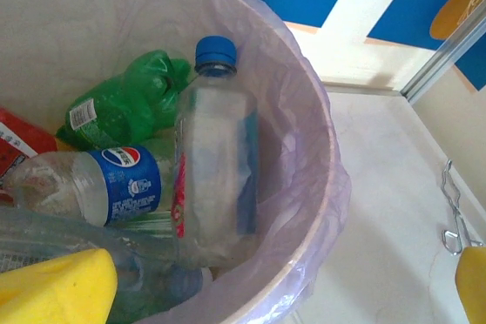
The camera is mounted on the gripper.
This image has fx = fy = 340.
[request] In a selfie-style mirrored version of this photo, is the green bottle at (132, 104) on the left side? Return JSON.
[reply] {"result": "no"}
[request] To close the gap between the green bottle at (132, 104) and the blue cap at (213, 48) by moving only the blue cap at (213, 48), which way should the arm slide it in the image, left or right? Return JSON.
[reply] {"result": "left"}
